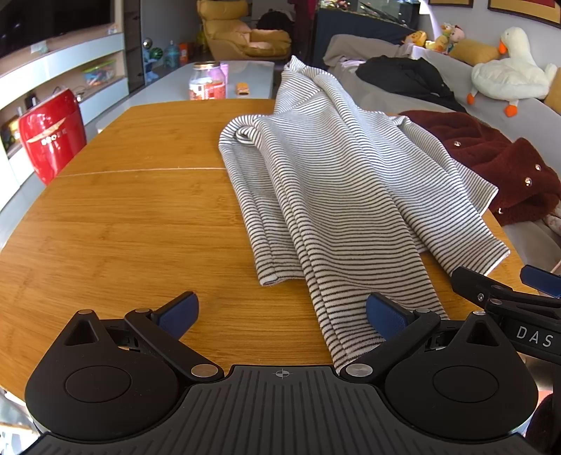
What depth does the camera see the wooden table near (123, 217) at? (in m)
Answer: ~0.21 m
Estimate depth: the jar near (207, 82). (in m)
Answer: ~0.69 m
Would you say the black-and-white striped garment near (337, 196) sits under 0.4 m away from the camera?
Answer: Yes
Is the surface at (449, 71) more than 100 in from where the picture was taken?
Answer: No
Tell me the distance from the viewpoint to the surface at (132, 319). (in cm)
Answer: ~9 cm
